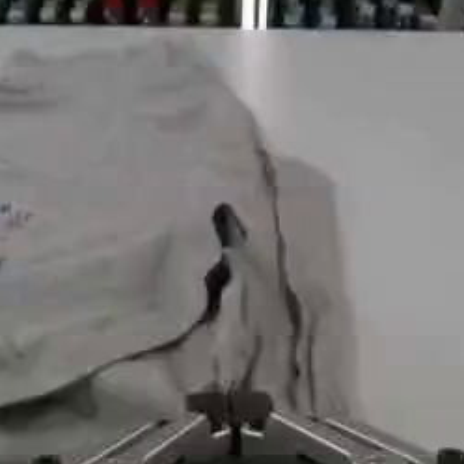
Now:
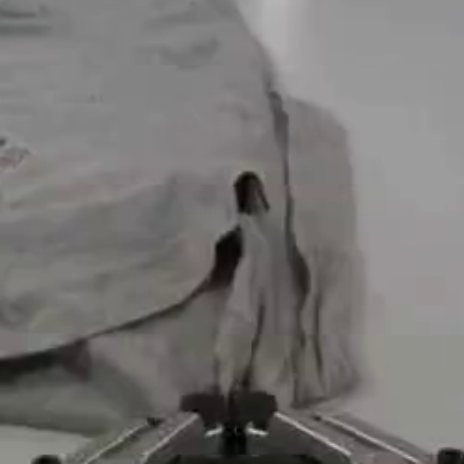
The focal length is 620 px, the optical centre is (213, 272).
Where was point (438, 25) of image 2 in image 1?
[416, 99]
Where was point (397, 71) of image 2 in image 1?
[379, 150]
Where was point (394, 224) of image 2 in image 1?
[389, 315]
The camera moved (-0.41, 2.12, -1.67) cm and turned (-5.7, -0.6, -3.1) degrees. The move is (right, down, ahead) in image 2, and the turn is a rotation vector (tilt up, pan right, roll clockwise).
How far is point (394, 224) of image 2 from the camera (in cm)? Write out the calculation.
Match in image 1: (389, 315)
Lens distortion: small
Without the rotation = (389, 315) rotated by (5.7, 0.6, 3.1) degrees = (395, 263)
Disparity in y = 263 - 224 = 39 px
Pixels from centre = 263 - 272 = -9 px
Depth = (focal length · move down - pixels from centre · move ahead) / disparity = (620 · 2.12 - (-9) · (-1.67)) / 39 = (1314.4 - 15.03) / 39 = 1299.37 / 39 = 33.3 cm
